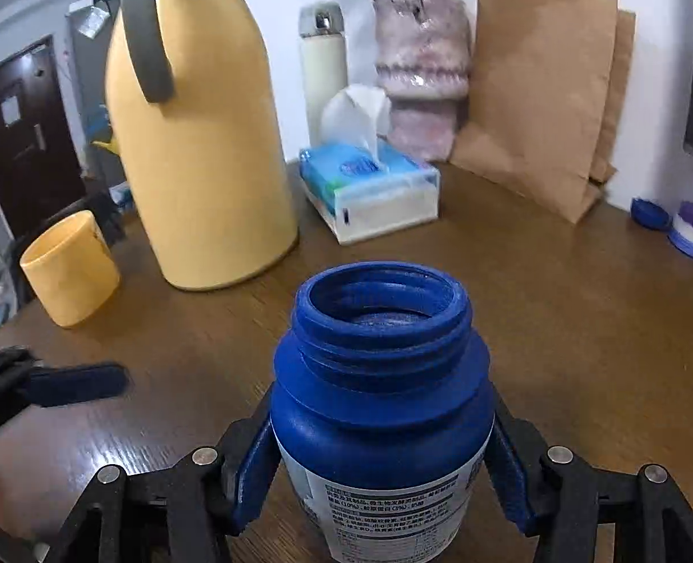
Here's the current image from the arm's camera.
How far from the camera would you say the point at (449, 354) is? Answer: From where the picture was taken, the point at (449, 354) is about 7.2 centimeters away.
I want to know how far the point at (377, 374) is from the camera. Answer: From where the picture was taken, the point at (377, 374) is about 6.9 centimeters away.
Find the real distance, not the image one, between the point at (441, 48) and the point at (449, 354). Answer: Going straight from the point at (441, 48) to the point at (449, 354) covers 42.4 centimeters.
